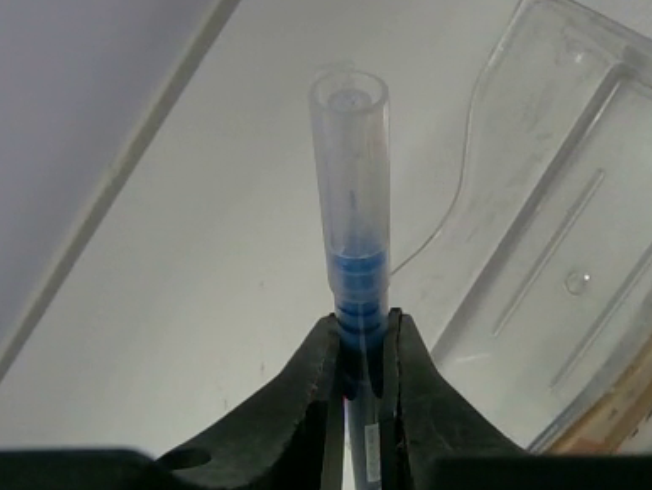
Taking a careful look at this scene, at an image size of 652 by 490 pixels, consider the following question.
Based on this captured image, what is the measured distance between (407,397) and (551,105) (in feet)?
0.614

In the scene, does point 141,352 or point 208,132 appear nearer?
point 208,132

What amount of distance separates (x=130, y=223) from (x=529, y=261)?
320mm

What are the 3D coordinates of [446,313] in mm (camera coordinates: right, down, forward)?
(52, 29, 281)

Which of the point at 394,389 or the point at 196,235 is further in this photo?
the point at 196,235

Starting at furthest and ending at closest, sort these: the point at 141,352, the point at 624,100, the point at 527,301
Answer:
the point at 141,352, the point at 527,301, the point at 624,100

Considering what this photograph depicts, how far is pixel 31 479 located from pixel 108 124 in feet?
1.570

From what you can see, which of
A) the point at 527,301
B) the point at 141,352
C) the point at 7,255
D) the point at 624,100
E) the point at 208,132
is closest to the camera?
the point at 624,100

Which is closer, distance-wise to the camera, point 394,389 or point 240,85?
point 394,389

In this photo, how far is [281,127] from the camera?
37.2cm

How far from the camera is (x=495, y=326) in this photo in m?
0.263

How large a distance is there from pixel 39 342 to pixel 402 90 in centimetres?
42.2

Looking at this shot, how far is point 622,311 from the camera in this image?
22.4 centimetres

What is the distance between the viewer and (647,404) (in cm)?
20.2

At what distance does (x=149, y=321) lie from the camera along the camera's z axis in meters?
0.458

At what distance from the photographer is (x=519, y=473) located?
0.033 metres

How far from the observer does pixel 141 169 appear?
1.586 feet

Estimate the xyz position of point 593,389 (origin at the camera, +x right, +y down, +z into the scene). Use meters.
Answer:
(0.095, 0.051, 0.229)

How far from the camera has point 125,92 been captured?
1.529ft

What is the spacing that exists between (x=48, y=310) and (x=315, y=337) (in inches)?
19.95

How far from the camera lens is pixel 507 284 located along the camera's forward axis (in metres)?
0.260

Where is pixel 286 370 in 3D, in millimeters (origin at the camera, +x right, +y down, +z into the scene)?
(-6, 21, 112)

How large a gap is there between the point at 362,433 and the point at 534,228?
14.5 centimetres
